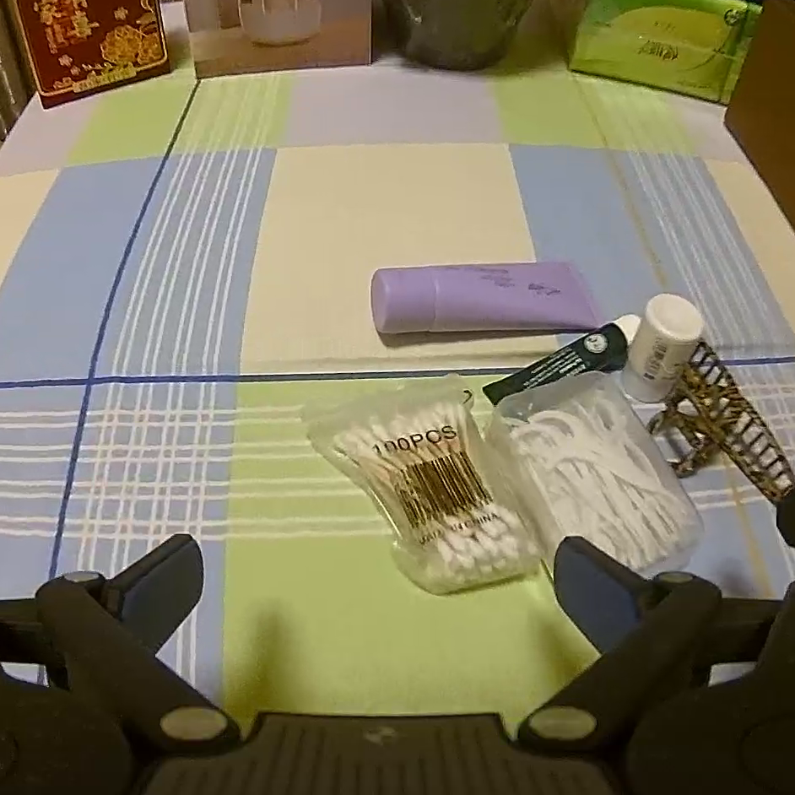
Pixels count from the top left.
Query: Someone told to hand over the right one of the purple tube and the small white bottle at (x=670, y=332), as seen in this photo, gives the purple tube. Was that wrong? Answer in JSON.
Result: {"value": "yes"}
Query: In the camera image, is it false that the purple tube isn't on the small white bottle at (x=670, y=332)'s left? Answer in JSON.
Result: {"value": "yes"}
